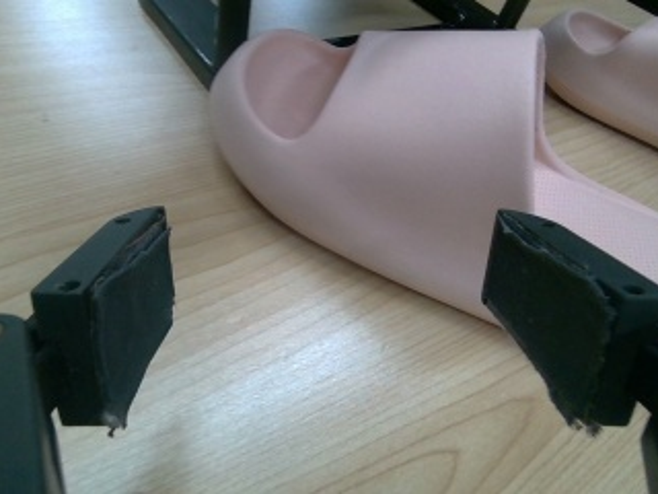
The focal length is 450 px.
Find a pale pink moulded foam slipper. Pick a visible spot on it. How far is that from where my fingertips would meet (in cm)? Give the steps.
Where the fingertips would meet: pixel (320, 227), depth: about 10.8 cm
Pale pink moulded foam slipper: pixel (381, 134), depth: about 16.1 cm
Ahead = object depth - fingertip depth = 16.1 - 10.8 = 5.3 cm
Right of the fingertips: about 2.5 cm
Down from the fingertips: about -3.6 cm
Straight-line distance = sqrt(ahead^2 + right^2 + down^2) = sqrt(5.3^2 + 2.5^2 + (-3.6)^2) = 6.9 cm
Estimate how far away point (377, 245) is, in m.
0.173
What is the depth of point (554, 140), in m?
0.283
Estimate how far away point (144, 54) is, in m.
0.255
